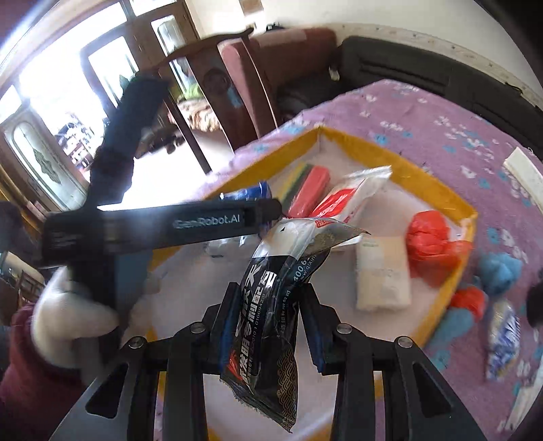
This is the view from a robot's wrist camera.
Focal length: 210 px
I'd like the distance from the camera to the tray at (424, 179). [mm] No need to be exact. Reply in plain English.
173 mm.
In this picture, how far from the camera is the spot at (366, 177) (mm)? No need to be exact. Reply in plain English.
Estimated at 177 mm.
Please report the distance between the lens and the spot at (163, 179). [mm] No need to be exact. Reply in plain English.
Roughly 1811 mm from the viewpoint.
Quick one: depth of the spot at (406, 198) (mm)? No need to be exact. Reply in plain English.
About 199 mm.
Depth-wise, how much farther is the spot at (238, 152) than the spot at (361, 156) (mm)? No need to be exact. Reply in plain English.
Just about 90 mm.
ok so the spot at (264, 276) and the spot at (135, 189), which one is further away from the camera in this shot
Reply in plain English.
It's the spot at (135, 189).
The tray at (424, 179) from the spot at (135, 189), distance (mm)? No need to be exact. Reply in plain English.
Roughly 2398 mm.
